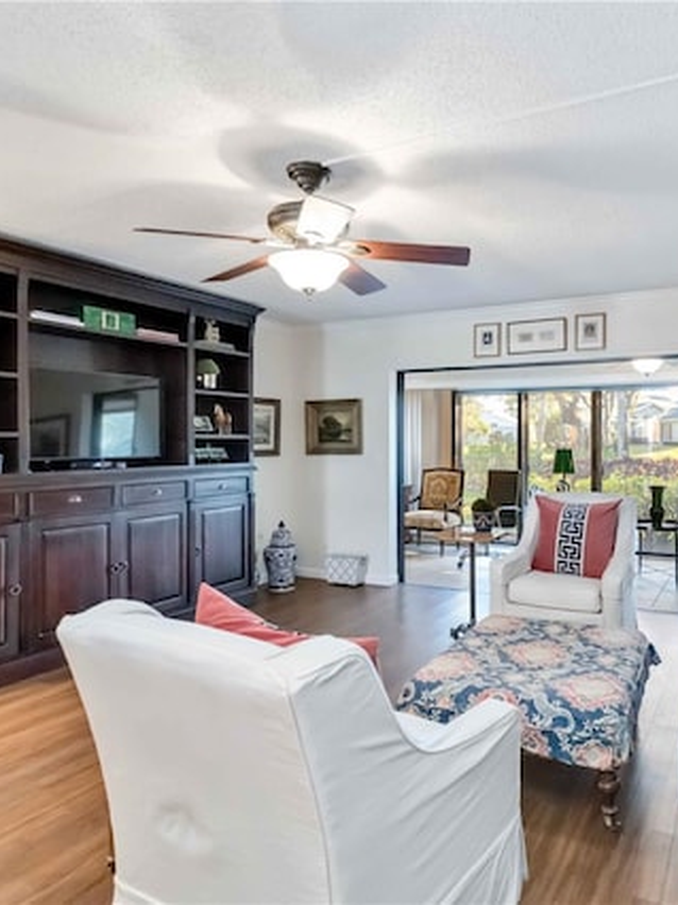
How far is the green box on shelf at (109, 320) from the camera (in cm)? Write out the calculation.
Edge pixels: (82, 316), (137, 325)
True size ≈ 35.8 cm
Apparent size = √((137 − 82)² + (325 − 316)²) = 56 px
Focal length ≈ 660 px
Distance from the camera = focal length × true size ÷ apparent size = 660 × 35.8 ÷ 56 = 421.9 cm
